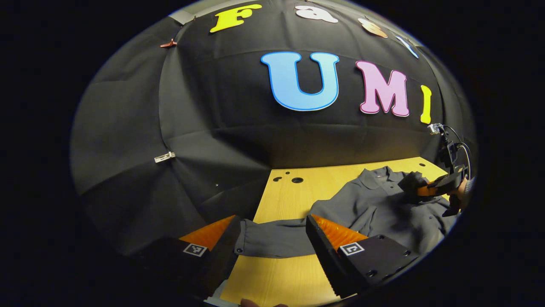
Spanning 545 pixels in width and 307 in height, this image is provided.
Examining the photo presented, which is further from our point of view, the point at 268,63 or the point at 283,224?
the point at 268,63

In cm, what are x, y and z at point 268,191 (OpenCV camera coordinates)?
(-1.3, 16.2, 55.2)

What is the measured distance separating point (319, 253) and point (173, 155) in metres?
0.589

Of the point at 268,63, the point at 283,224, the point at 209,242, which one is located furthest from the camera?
the point at 268,63

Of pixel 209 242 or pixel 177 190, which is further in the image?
pixel 177 190

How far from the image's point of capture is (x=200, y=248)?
2.46 inches

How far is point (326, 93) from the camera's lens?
471 millimetres

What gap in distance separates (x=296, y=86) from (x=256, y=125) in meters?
0.250

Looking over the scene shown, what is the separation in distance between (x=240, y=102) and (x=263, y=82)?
136 mm

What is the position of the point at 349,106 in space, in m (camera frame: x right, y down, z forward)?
(0.343, -0.250, 0.493)

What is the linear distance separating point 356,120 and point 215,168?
2.286 feet

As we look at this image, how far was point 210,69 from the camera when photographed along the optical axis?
0.431m

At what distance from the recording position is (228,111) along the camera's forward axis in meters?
0.530

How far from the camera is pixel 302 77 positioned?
0.449m

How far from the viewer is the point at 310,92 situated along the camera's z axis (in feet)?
1.564

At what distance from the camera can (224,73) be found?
0.443m

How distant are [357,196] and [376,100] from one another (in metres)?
0.499

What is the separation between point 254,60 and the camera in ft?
1.363

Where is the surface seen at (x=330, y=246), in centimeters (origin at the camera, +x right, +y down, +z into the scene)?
(4.3, 7.5, 7.3)

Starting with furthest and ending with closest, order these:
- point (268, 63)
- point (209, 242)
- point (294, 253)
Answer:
point (268, 63), point (294, 253), point (209, 242)

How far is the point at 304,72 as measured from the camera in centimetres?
43.8

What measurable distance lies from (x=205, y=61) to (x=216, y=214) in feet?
2.751

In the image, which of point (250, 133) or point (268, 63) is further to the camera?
point (250, 133)
